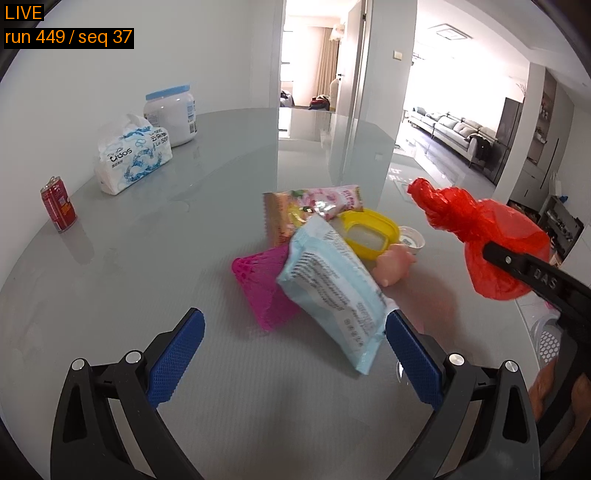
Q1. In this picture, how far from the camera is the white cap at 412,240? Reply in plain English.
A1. The distance from the camera to the white cap at 412,240 is 261 mm.

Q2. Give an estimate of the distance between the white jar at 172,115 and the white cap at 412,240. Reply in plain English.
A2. From the white jar at 172,115 to the white cap at 412,240 it is 563 mm.

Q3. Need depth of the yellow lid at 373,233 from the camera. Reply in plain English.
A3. From where the picture was taken, the yellow lid at 373,233 is about 270 mm away.

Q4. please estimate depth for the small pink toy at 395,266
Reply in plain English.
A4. The small pink toy at 395,266 has a depth from the camera of 195 mm.

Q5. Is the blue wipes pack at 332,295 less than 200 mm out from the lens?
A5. yes

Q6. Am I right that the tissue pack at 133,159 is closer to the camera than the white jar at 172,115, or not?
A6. yes

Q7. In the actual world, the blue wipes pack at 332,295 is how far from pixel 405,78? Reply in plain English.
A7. The straight-line distance between the blue wipes pack at 332,295 and pixel 405,78 is 2324 mm.

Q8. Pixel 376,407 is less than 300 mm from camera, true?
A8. yes

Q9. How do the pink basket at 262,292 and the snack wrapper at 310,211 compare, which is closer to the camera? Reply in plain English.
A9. Of the pink basket at 262,292 and the snack wrapper at 310,211, the one in front from the camera's view is the pink basket.

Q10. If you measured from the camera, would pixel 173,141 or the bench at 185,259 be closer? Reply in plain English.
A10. Comparing pixel 173,141 and the bench at 185,259, the smaller distance from the camera belongs to the bench at 185,259.

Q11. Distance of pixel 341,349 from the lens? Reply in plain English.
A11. From the lens, pixel 341,349 is about 152 mm away.

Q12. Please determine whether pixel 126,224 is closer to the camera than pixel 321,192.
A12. no

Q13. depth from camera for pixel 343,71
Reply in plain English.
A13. The estimated depth of pixel 343,71 from the camera is 2155 mm.

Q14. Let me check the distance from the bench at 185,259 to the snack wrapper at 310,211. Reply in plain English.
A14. Taking depth into account, the bench at 185,259 and the snack wrapper at 310,211 are 141 mm apart.

